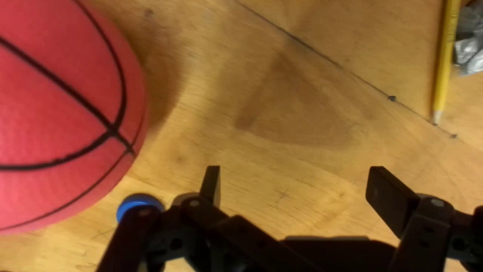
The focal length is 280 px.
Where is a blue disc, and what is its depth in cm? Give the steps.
Location: (138, 199)
Endpoints: (117, 210), (158, 200)
Apparent span = sqrt((158 - 117)**2 + (210 - 200)**2) = 42 px
Physical span ~ 3.3 cm
Distance from the camera = focal length * physical span / apparent span = 280 * 3.3 / 42 = 22.0 cm
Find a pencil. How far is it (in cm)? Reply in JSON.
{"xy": [443, 65], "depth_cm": 19.5}
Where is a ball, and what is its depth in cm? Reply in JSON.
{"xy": [73, 95], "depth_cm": 11.3}
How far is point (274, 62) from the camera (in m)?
0.193
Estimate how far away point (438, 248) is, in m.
0.084
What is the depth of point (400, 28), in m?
0.189
